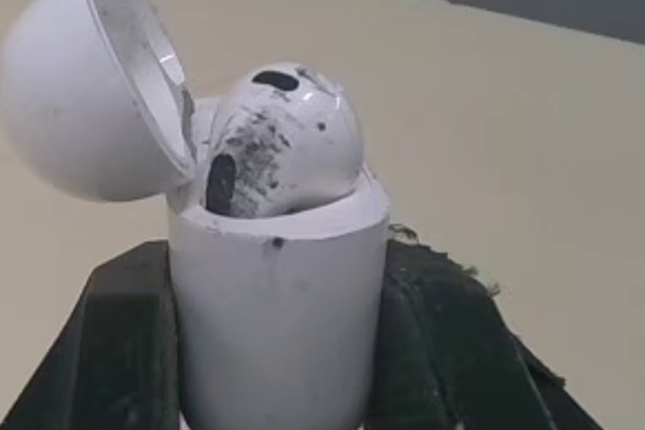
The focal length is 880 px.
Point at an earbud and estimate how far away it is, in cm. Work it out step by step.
Location: (287, 136)
Edges: (211, 141), (362, 141)
Span in pixels = 362 - 211 = 151 px
Real span ≈ 1.3 cm
Depth = focal length · real span / span in pixels = 880 · 1.3 / 151 = 7.6 cm
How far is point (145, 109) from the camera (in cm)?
7.4
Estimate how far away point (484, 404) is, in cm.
6.5
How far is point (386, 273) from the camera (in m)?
0.080
